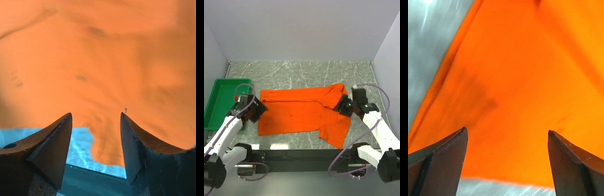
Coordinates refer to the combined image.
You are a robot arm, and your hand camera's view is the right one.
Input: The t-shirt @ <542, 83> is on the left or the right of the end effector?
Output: I'm going with right.
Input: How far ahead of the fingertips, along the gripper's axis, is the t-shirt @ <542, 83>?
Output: 102 millimetres or so.
